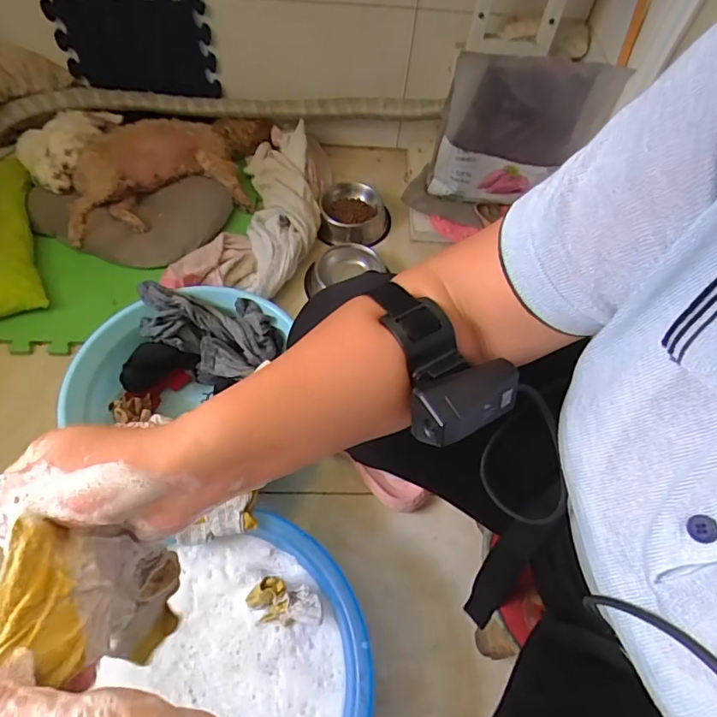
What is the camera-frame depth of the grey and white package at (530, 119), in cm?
90.1
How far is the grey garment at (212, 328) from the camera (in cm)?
77.5
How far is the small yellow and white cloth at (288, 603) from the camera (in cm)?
59.0
